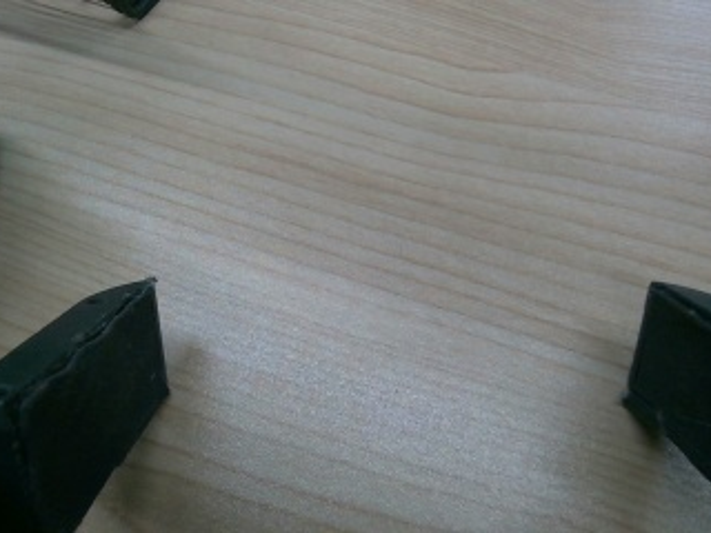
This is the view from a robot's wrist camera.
> depth from camera for the spot at x=294, y=440
I need it in cm. Answer in a sentence.
In this image, the depth of the spot at x=294, y=440 is roughly 9.1 centimetres.
> depth from camera for the spot at x=696, y=225
I need it in cm. Answer in a sentence.
In this image, the depth of the spot at x=696, y=225 is roughly 11.2 centimetres.
> depth from camera for the spot at x=678, y=196
I need it in cm. Answer in a sentence.
In this image, the depth of the spot at x=678, y=196 is roughly 11.6 centimetres.
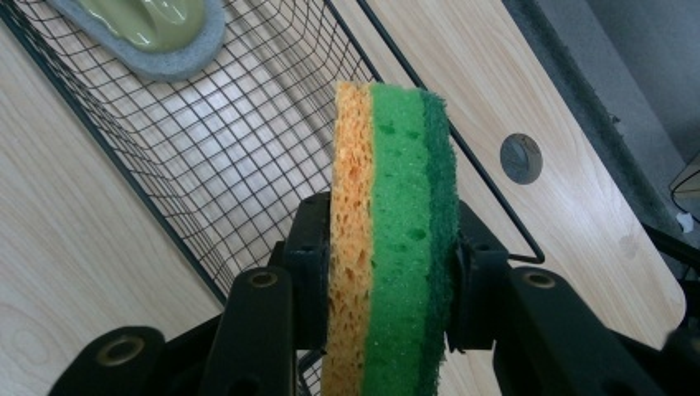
> depth from camera for the spot at x=83, y=301
I need it in cm. Answer in a sentence.
In this image, the depth of the spot at x=83, y=301 is roughly 22.4 centimetres.
> depth from camera for the spot at x=664, y=248
I need it in cm. Answer in a sentence.
In this image, the depth of the spot at x=664, y=248 is roughly 104.6 centimetres.
> depth from camera for the spot at x=121, y=309
I need it in cm. Answer in a sentence.
In this image, the depth of the spot at x=121, y=309 is roughly 23.0 centimetres.
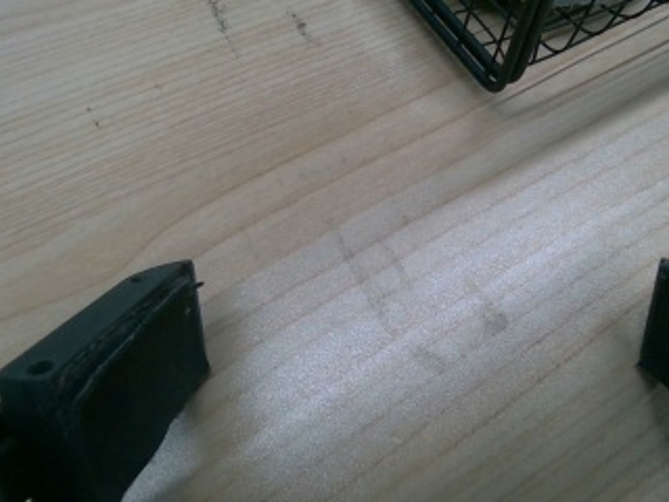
> depth from camera for the spot at x=220, y=254
I need it in cm. Answer in a sentence.
In this image, the depth of the spot at x=220, y=254 is roughly 11.0 centimetres.
> depth from camera for the spot at x=199, y=63
I need it in cm. Answer in a sentence.
In this image, the depth of the spot at x=199, y=63 is roughly 13.5 centimetres.
> depth from camera for the spot at x=534, y=74
I need it in cm. Answer in a sentence.
In this image, the depth of the spot at x=534, y=74 is roughly 12.3 centimetres.
